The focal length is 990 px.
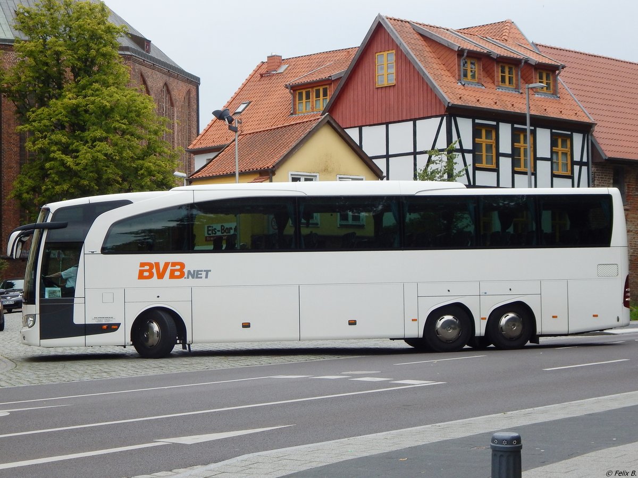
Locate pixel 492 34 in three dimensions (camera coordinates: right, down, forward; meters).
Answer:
(8.43, -9.98, 48.12)

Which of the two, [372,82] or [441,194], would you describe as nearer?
[441,194]

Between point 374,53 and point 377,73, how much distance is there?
0.88 meters

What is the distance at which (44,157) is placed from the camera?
4641 centimetres

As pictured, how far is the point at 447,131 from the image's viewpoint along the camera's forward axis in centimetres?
3984

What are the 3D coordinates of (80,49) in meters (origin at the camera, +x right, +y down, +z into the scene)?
(-11.22, -8.90, 46.41)

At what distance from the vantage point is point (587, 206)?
66.6ft

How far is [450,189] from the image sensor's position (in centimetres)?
1989

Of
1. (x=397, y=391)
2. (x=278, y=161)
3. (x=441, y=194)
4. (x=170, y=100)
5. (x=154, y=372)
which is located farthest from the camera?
(x=170, y=100)

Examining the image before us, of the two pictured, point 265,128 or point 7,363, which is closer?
point 7,363

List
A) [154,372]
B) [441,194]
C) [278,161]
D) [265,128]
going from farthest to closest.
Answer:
[265,128], [278,161], [441,194], [154,372]

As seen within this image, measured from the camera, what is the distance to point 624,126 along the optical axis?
4838 cm

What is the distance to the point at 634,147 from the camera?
4747cm

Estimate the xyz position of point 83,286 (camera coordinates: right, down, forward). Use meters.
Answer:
(-4.47, 0.90, 18.77)

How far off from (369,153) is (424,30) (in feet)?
19.0

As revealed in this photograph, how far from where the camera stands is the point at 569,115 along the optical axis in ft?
147

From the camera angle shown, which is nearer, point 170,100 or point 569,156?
point 569,156

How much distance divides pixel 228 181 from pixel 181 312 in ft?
80.0

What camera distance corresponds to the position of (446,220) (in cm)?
1972

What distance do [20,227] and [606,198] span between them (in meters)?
11.7

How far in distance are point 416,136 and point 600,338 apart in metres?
16.6

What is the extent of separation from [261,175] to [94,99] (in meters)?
9.80

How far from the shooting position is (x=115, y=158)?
44.9 m
